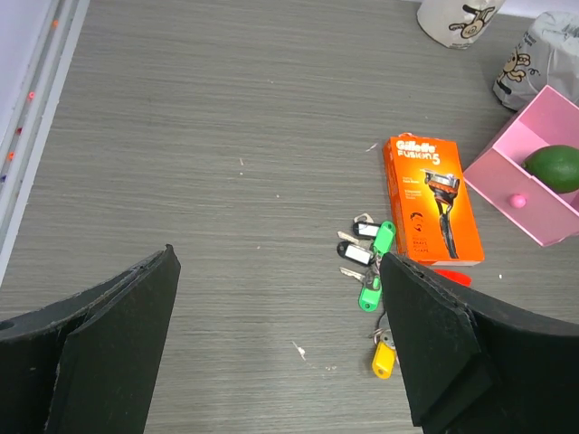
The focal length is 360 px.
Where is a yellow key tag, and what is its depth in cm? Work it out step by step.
Pixel: (384, 356)
Endpoints: (379, 377), (388, 346)
Span in pixels = sqrt((388 - 379)^2 + (377 - 346)^2) = 32 px
Real span: about 3.4 cm
Distance from the camera = focal length * real span / span in pixels = 360 * 3.4 / 32 = 38.2 cm
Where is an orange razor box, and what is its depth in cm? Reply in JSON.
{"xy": [437, 232], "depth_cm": 43.7}
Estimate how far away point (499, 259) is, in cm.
46.1
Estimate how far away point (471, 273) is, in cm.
44.8
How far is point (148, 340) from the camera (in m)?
0.115
